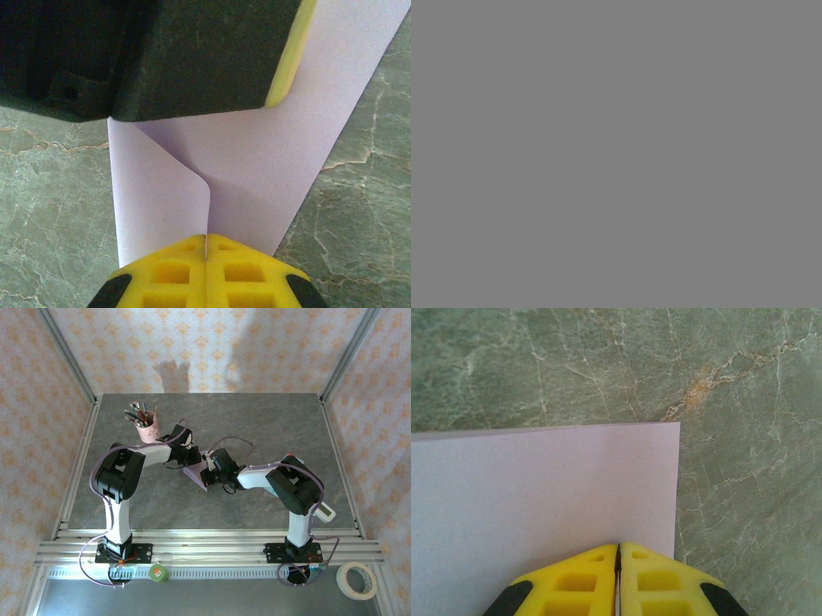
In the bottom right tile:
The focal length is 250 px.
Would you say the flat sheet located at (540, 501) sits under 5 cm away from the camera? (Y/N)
N
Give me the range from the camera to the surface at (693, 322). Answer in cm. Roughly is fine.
10
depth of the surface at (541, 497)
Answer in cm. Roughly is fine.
7
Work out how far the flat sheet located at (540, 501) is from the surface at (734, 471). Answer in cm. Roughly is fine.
10
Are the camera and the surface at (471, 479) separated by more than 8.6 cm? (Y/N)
N
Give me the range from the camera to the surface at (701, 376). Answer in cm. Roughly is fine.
10
